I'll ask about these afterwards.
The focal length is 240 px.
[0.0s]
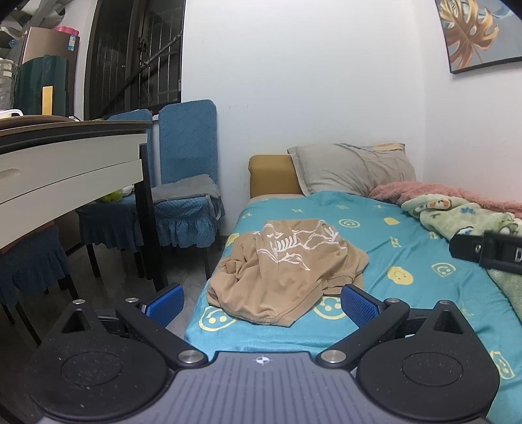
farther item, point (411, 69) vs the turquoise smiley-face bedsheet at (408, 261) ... Point (411, 69)
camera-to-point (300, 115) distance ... 125 cm
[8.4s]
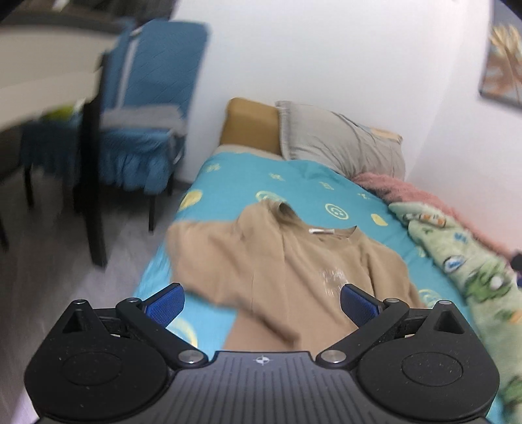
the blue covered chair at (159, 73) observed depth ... 89 cm
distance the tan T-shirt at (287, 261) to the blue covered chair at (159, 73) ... 107 cm
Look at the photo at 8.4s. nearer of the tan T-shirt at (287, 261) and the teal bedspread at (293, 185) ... The tan T-shirt
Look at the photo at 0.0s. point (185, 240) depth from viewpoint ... 108 cm
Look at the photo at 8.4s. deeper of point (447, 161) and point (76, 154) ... Point (447, 161)
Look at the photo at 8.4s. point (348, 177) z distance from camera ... 100 cm
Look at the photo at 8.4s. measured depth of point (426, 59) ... 88 cm
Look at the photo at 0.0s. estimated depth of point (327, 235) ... 52 cm
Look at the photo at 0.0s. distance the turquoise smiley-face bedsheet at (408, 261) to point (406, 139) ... 107 cm
